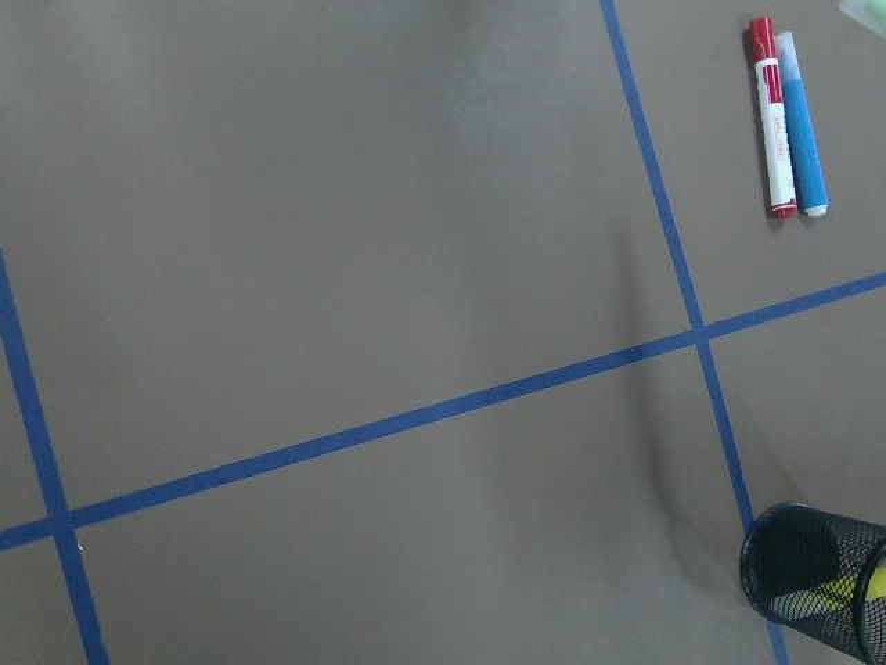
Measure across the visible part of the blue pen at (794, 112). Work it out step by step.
Real size ≈ 13.4 cm
Endpoints: (778, 35), (817, 215)
Size in the image = √((817 − 778)² + (215 − 35)²) = 184 px
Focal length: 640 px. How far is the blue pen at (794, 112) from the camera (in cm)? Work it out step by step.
Distance from the camera = focal length × real size / size in the image = 640 × 13.4 / 184 = 46.6 cm
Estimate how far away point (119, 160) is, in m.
0.35
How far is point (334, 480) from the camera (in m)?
0.37
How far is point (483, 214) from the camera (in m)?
0.41
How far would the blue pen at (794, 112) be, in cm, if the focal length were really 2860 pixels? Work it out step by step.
Distance from the camera = focal length × real size / size in the image = 2860 × 13.4 / 184 = 208.3 cm
